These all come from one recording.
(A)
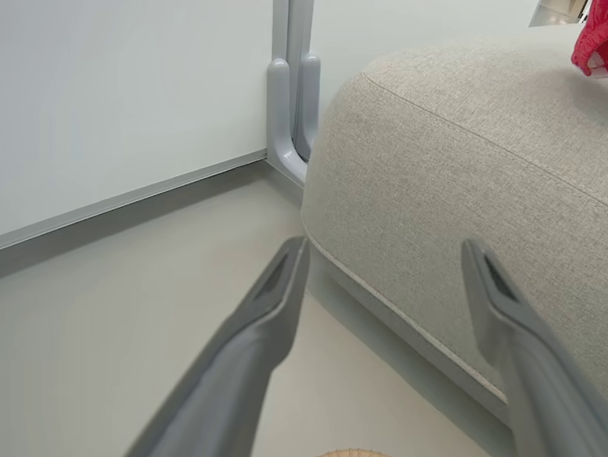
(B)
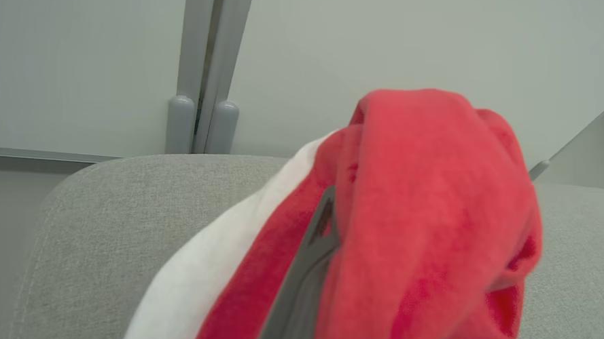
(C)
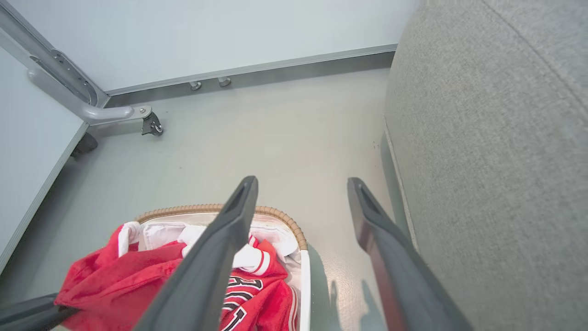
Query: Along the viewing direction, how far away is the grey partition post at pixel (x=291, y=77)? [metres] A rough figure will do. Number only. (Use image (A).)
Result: 0.67
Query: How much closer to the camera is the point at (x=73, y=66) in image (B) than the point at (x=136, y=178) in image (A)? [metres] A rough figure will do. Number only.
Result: 0.14
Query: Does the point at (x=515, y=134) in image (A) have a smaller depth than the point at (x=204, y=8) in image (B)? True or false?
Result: true
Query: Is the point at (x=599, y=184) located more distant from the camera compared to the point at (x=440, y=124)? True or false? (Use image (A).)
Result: false
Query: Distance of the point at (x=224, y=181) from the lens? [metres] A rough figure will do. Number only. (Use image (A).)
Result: 0.73
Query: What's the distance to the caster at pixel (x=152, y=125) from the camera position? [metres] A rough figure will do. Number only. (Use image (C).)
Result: 0.65
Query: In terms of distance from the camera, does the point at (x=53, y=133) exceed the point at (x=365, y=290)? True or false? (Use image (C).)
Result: true
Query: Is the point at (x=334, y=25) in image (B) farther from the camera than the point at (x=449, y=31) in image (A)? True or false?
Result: false
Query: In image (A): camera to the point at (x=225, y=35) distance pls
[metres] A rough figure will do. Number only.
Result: 0.56
